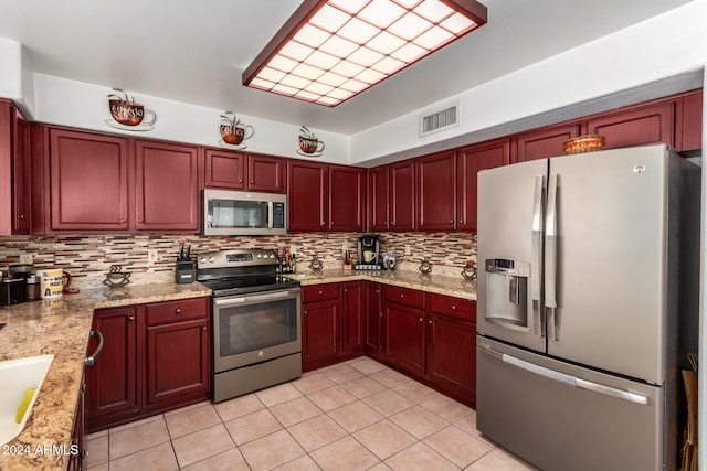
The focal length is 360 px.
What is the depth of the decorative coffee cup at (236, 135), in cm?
313.9
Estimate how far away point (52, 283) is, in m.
2.39
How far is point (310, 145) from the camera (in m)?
3.66
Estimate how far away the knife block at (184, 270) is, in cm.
301.2
